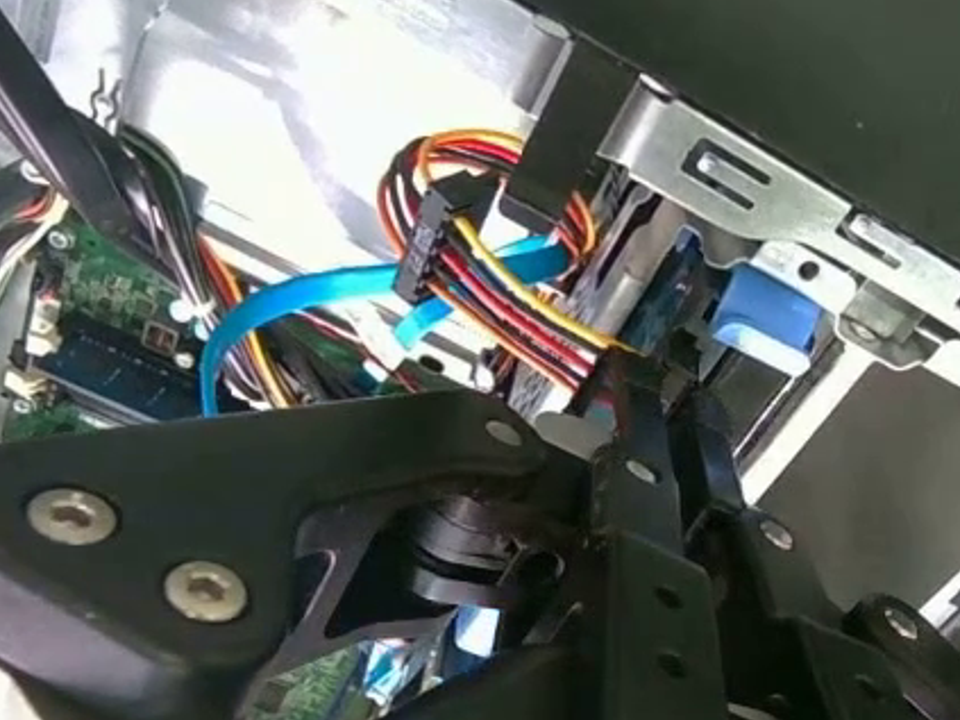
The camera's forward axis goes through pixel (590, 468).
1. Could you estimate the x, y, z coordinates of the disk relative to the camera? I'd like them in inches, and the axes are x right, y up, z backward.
(1.0, 1.0, -5.7)
